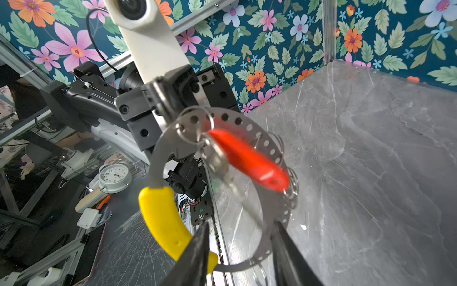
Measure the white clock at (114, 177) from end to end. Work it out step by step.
True size ~ 11.6 cm
Edges: (113, 164), (116, 192)
Size in the image = sqrt((116 - 113)**2 + (192 - 164)**2) = 28 px
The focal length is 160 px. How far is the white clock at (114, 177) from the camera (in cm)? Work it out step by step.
Distance from the camera = focal length * true size / size in the image = 160 * 11.6 / 28 = 66.3 cm
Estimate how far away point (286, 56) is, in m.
0.740
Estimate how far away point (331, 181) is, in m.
0.404
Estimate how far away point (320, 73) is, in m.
0.721
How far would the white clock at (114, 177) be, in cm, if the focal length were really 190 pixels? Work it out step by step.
Distance from the camera = focal length * true size / size in the image = 190 * 11.6 / 28 = 78.7 cm
